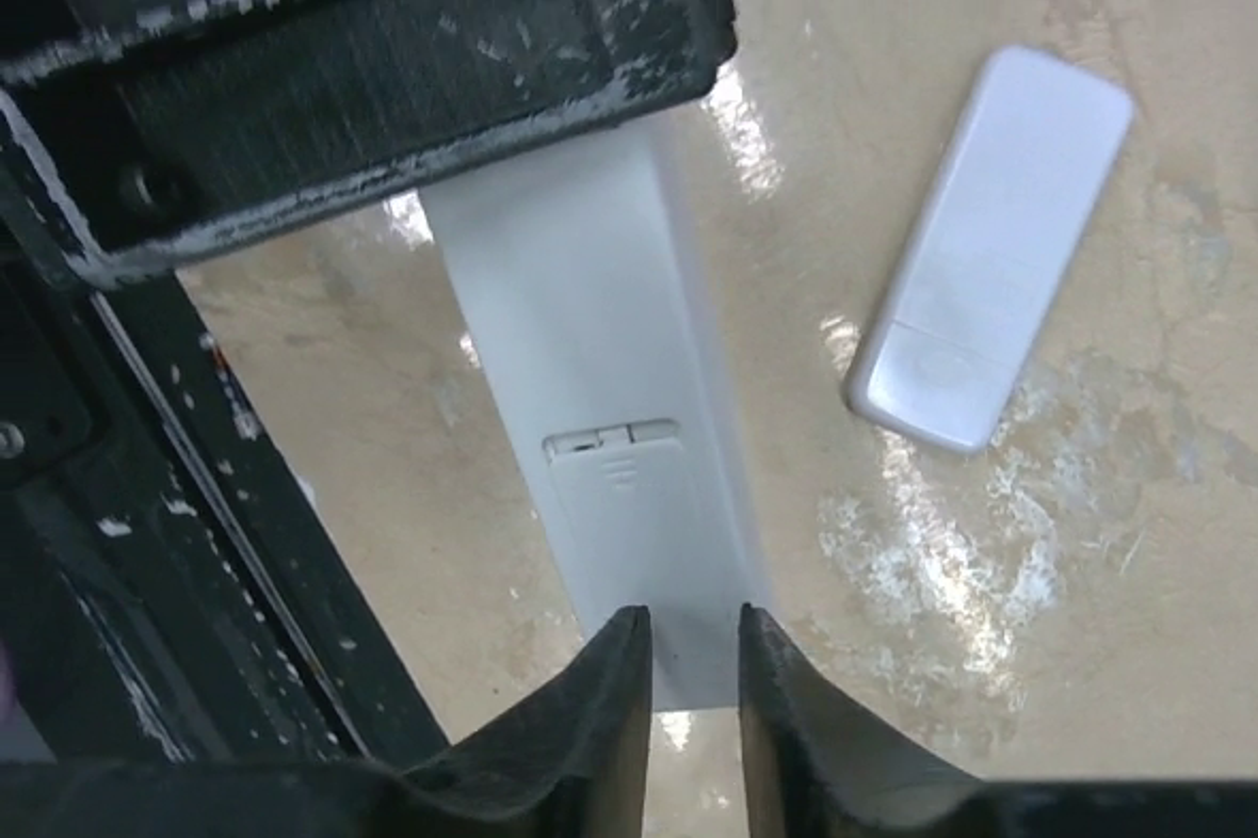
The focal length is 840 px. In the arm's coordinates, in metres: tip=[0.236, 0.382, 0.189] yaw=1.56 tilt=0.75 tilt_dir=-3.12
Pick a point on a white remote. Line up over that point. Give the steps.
White remote: pixel (1045, 124)
Spot straight below the gripper: (692, 614)
Error right in the image ≈ 0.114 m
Error up in the image ≈ 0.134 m
Image right, in the arm's axes = (cos(yaw), sin(yaw)) = (cos(1.56), sin(1.56)) = (0.011, 1.000)
Image up, in the arm's axes = (-sin(yaw), cos(yaw)) = (-1.000, 0.011)
Move = error right * image right + error up * image up = 0.114 * (0.011, 1.000) + 0.134 * (-1.000, 0.011) = (-0.133, 0.115) m
Target = tip + move = (0.236, 0.382) + (-0.133, 0.115) = (0.103, 0.497) m
Distance to move = sqrt((-0.133)^2 + 0.115^2) = 0.176 m
Lined up to begin with (within 0.02 m)? 0.176 >= 0.02, so no
